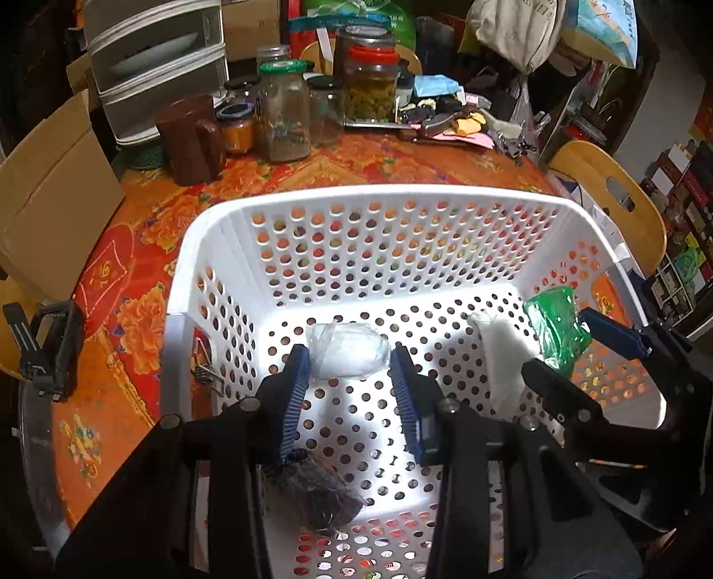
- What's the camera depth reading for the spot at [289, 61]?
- 11.8 inches.
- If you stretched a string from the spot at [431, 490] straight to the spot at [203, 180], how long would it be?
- 20.0 inches.
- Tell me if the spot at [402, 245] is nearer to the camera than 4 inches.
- No.
